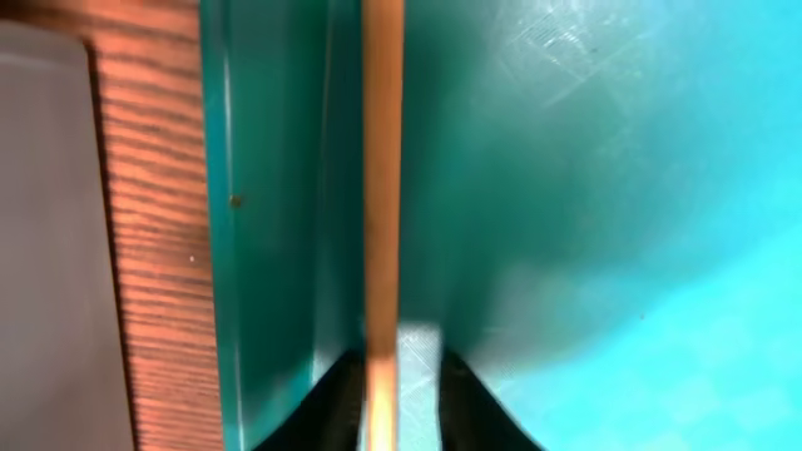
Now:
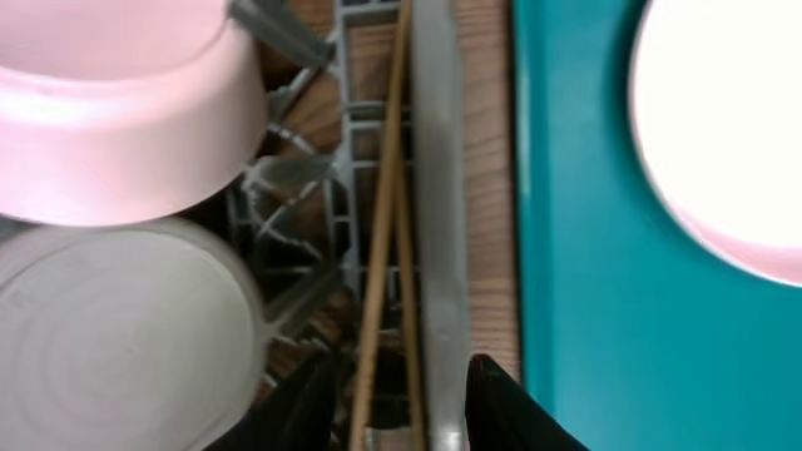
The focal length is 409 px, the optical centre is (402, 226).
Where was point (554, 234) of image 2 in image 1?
out of view
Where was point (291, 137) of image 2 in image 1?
out of view
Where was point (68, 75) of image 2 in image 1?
out of view
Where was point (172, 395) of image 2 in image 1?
out of view
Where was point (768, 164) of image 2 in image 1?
out of view
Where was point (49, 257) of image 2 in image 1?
out of view
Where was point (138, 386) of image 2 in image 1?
out of view
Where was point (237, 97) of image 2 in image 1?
out of view
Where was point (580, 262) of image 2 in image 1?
out of view
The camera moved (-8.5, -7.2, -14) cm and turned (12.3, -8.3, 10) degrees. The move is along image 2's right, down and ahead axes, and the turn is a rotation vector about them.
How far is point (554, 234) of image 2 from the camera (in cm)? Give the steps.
Match in image 1: out of view, so can't triangulate
Depth: about 21.0 cm
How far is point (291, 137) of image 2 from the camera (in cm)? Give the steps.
Match in image 1: out of view, so can't triangulate
Depth: about 21.0 cm
